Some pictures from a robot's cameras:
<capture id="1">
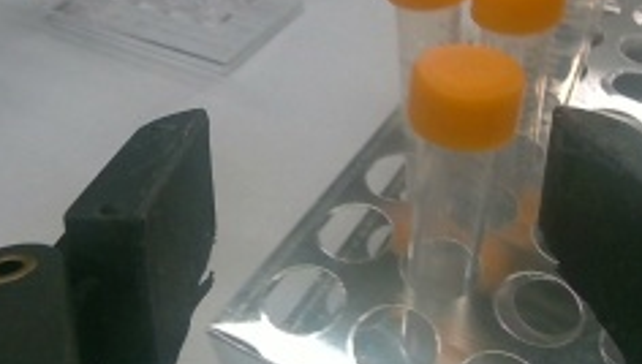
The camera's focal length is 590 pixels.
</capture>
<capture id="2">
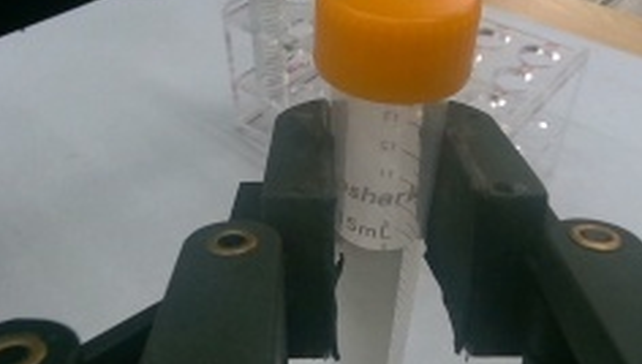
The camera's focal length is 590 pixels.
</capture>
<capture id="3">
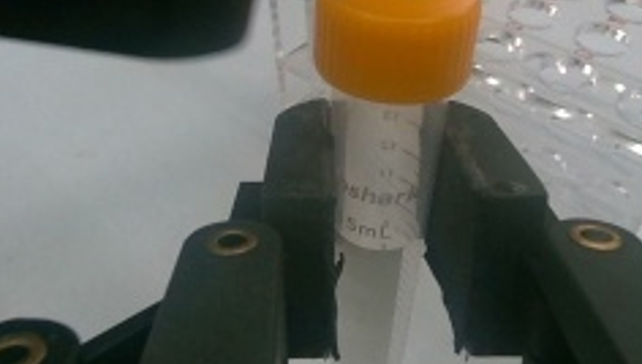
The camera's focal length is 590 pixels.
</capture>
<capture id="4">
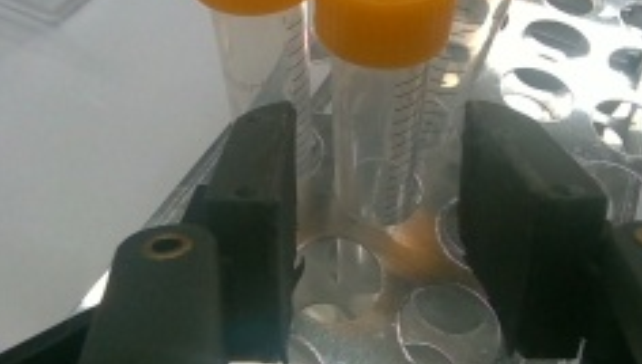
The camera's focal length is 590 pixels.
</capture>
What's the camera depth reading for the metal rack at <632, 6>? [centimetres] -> around 17.1 cm
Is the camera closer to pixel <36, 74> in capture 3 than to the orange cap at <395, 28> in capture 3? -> no
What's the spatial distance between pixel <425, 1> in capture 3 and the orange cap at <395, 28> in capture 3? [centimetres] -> around 0.6 cm
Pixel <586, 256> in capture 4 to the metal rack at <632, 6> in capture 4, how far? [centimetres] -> around 12.9 cm
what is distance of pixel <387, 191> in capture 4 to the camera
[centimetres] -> around 11.4 cm
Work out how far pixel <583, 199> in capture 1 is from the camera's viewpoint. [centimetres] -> around 9.2 cm
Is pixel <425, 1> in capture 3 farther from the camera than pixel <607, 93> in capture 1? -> no
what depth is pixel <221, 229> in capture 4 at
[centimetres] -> around 7.8 cm
